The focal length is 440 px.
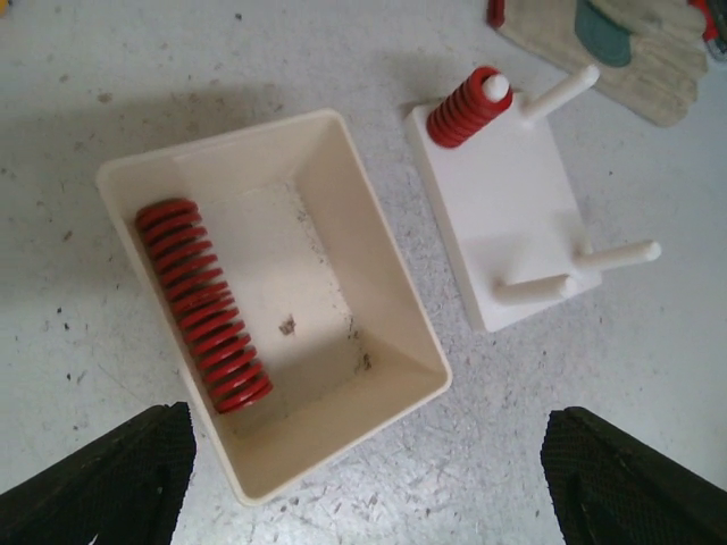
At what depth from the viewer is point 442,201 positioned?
0.981ft

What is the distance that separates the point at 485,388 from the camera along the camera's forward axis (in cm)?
30.6

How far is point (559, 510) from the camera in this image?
8.8cm

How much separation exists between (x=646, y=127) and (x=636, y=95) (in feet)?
0.11

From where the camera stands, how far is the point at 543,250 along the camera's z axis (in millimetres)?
324

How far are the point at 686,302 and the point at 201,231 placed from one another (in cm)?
42.4

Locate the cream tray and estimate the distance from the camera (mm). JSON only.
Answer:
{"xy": [386, 397], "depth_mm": 221}

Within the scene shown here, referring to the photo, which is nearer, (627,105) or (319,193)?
(319,193)

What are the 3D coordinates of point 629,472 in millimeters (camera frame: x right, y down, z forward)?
(39, 29, 66)

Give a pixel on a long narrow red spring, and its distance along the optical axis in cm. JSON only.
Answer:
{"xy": [202, 304], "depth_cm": 21.3}

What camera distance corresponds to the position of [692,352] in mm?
400

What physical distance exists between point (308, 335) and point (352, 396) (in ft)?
0.15

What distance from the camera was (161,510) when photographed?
8.2 cm

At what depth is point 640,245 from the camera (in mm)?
284

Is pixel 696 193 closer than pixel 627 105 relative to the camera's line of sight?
No

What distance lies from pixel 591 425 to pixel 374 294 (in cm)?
16.8

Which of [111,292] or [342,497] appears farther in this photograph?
[342,497]

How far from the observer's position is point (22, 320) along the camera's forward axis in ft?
0.68

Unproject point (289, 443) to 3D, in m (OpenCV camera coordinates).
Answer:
(-0.039, 0.078, 0.209)
